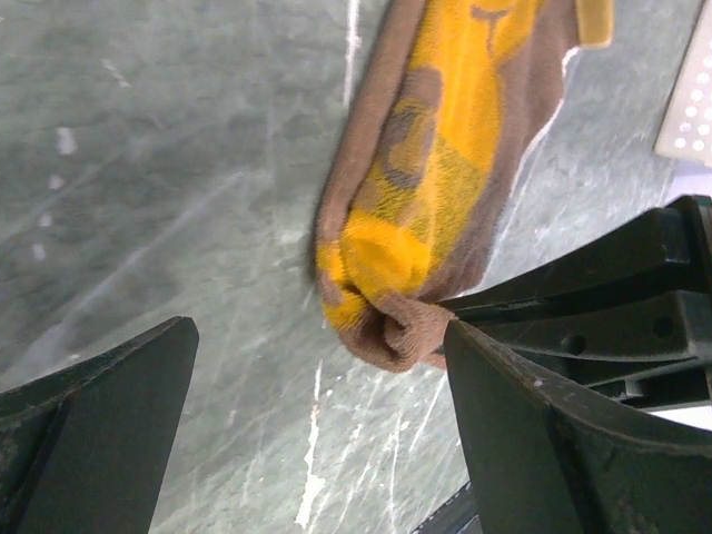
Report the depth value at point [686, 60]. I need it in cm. 46.9 cm
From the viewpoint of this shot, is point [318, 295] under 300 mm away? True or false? True
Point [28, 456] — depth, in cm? 6.8 cm
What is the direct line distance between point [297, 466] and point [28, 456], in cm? 19.7 cm
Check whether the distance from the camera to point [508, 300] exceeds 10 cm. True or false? True
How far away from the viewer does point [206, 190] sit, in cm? 15.6 cm
